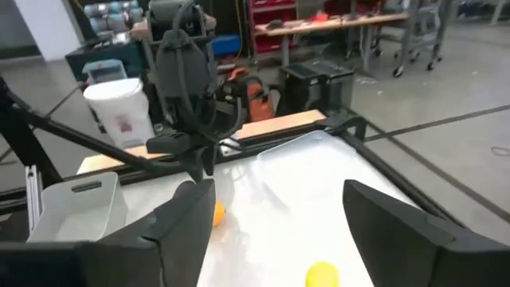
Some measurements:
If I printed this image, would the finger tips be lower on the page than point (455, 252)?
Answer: No.
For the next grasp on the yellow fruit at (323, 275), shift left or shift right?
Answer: Going by the photo, right.
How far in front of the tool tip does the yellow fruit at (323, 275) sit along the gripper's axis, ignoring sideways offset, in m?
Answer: The yellow fruit at (323, 275): 0.169 m.
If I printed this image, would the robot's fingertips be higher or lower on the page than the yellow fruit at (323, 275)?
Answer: The robot's fingertips are higher in the image.
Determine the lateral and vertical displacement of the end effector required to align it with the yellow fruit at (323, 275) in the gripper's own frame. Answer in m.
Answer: Move the gripper 0.080 m right and 0.233 m down.
